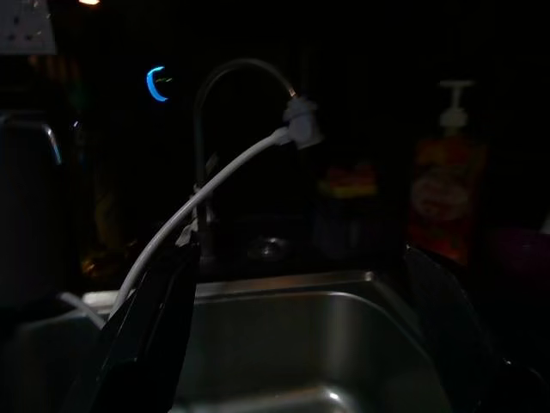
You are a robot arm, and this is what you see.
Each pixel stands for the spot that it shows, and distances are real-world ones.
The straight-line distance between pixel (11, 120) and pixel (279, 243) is 38.6 centimetres.
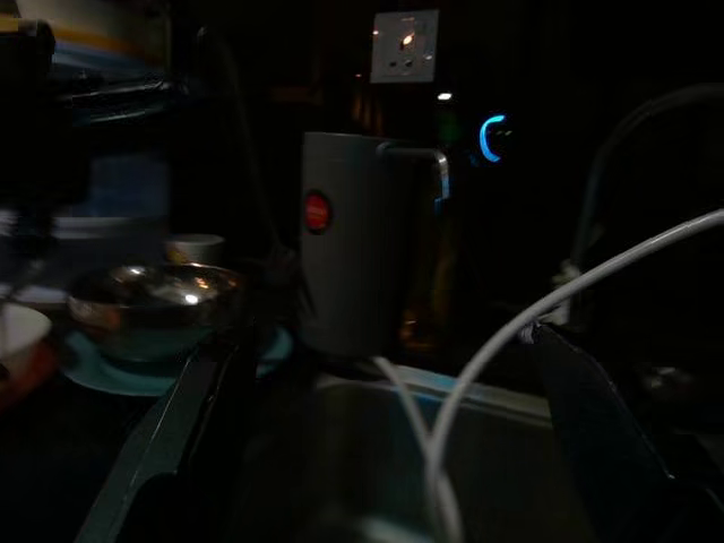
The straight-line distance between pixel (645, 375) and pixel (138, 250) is 62.2 centimetres.
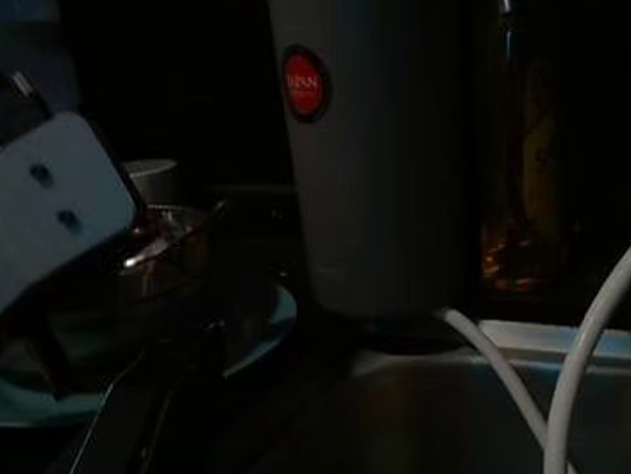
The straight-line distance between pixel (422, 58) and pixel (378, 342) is 19.0 centimetres.
